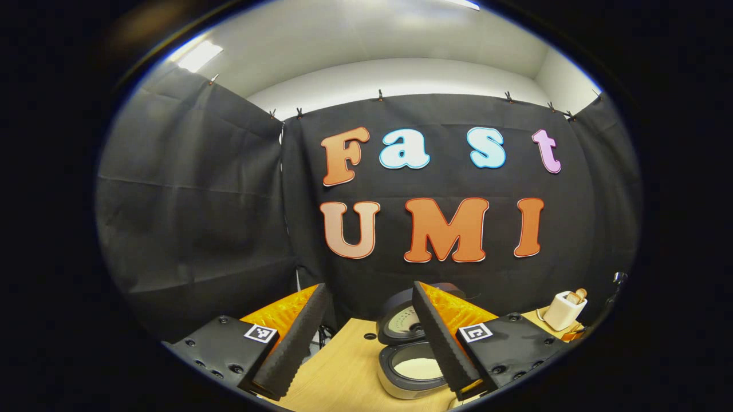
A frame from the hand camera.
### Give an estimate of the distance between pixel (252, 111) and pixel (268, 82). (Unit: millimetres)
Pixel (252, 111) and pixel (268, 82) are 1205 millimetres apart.

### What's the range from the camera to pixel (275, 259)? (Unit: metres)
In this image, the depth of pixel (275, 259) is roughly 0.846 metres.

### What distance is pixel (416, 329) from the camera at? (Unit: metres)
Along the camera's viewing axis, pixel (416, 329) is 0.381 metres out.

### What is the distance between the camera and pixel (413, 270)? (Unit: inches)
From where the picture was taken, pixel (413, 270) is about 29.9 inches away.

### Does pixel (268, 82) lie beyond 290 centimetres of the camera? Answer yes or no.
no

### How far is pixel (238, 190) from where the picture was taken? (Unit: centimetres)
In camera coordinates, pixel (238, 190) has a depth of 69.0 centimetres.

